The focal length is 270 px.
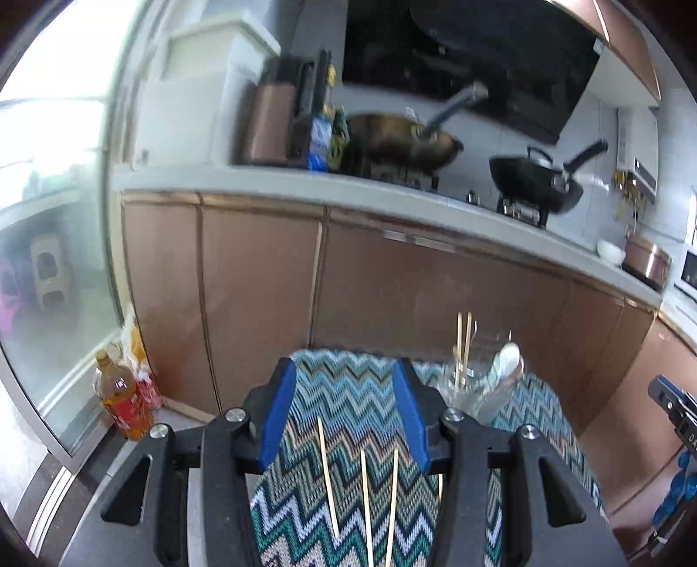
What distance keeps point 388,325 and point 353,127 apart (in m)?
0.483

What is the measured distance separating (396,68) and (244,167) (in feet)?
2.234

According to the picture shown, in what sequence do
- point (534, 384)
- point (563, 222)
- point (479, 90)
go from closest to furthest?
point (479, 90)
point (534, 384)
point (563, 222)

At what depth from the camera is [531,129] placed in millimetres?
719

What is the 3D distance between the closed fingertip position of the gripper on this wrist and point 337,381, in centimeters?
36.9

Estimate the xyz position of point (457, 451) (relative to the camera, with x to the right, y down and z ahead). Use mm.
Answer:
(32, 45, 61)

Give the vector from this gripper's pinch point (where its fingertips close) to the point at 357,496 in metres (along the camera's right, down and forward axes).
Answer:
(0.017, 0.231, 0.147)

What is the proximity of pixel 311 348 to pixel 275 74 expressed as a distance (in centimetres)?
58.4

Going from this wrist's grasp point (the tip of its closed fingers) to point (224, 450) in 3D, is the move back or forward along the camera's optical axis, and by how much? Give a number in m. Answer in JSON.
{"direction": "back", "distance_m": 0.070}

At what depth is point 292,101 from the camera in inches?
16.05

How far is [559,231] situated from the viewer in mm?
923

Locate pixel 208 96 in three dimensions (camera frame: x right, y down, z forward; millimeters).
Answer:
(-264, -380, 359)

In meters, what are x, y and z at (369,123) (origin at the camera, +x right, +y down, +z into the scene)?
(0.057, -0.400, 0.537)

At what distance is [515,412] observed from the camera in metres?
0.424

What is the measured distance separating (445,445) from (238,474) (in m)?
0.061

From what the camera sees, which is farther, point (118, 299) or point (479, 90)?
point (118, 299)

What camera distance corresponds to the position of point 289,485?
27.7 cm

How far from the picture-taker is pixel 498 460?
64mm

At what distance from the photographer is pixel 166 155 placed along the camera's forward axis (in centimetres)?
41.1

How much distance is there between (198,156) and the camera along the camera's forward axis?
1.352 feet

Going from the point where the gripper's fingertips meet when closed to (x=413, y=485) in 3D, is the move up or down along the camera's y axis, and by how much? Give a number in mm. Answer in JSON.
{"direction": "down", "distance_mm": 235}

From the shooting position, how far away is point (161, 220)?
1.550 feet

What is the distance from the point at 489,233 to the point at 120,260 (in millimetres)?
983

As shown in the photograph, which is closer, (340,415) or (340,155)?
(340,415)

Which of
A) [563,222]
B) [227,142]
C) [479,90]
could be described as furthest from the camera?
[563,222]

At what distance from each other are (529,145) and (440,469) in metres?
1.242

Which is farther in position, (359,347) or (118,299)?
(118,299)
